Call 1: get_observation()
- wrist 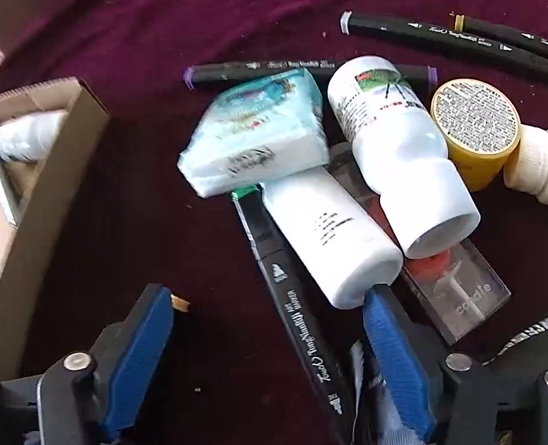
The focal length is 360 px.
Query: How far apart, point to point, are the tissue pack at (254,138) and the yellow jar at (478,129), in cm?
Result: ~8.7 cm
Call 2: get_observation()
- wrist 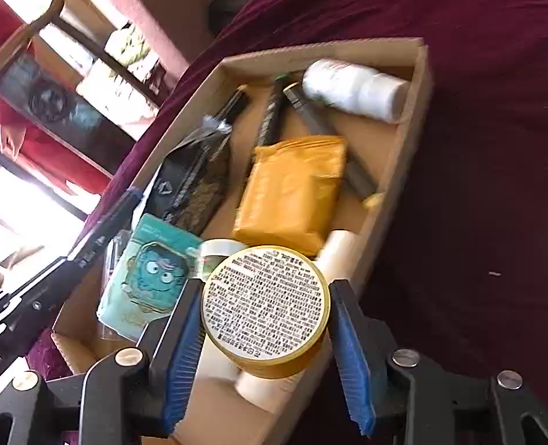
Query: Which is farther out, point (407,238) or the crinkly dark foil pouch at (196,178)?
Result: The crinkly dark foil pouch at (196,178)
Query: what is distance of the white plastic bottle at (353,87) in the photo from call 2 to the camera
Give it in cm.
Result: ~21.8 cm
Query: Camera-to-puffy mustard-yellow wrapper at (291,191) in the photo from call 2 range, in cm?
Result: ~20.0 cm
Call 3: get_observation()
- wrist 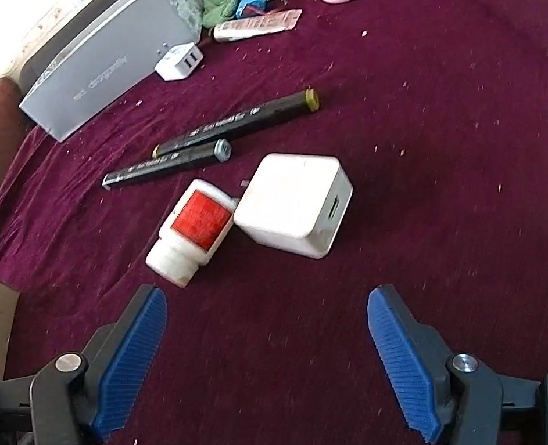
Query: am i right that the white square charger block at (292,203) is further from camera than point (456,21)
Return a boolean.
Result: False
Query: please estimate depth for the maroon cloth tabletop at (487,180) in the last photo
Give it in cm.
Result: ~15.1 cm
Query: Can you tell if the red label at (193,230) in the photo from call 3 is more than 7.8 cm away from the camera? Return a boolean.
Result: True
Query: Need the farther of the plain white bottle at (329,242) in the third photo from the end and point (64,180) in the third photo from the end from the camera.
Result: Point (64,180) in the third photo from the end
